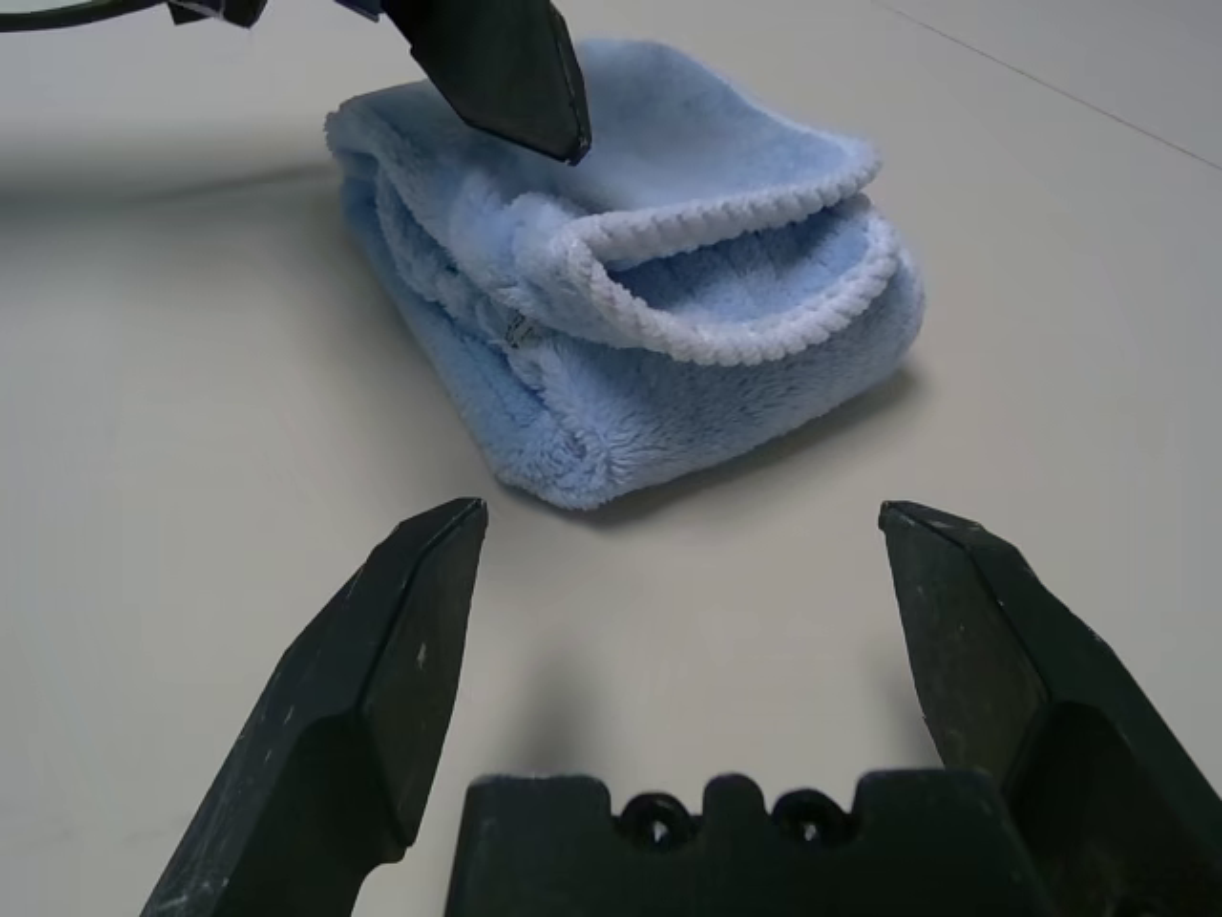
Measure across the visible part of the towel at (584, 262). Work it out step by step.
Actual size ≈ 13.7 cm
Edges: (409, 326), (876, 158)
Size in pixels = √((876 - 409)² + (326 - 158)²) = 496 px
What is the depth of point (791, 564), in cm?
19.1
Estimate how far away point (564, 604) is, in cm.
17.9
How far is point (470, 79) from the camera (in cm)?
16.3
